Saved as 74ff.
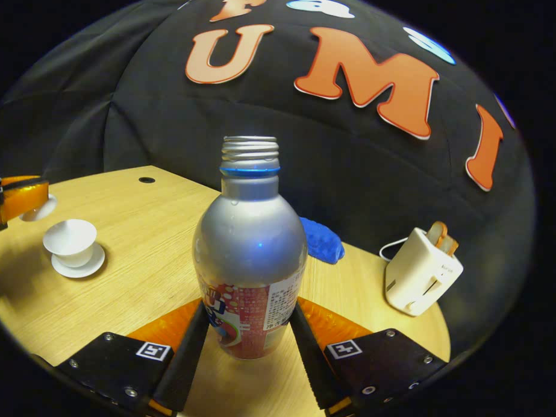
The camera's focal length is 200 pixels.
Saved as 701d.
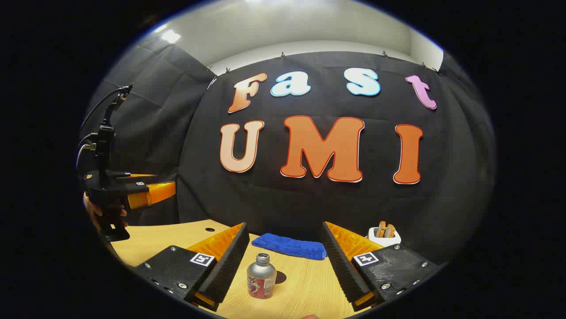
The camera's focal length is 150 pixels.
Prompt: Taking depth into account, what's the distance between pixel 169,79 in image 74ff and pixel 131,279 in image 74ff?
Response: 62.2 centimeters

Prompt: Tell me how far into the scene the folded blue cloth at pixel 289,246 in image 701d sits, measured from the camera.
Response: 48.3 centimeters

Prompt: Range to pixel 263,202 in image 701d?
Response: 59.5 centimeters

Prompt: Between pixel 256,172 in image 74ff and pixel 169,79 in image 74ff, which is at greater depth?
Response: pixel 169,79 in image 74ff

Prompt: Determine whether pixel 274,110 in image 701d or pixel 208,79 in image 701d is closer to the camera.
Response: pixel 274,110 in image 701d

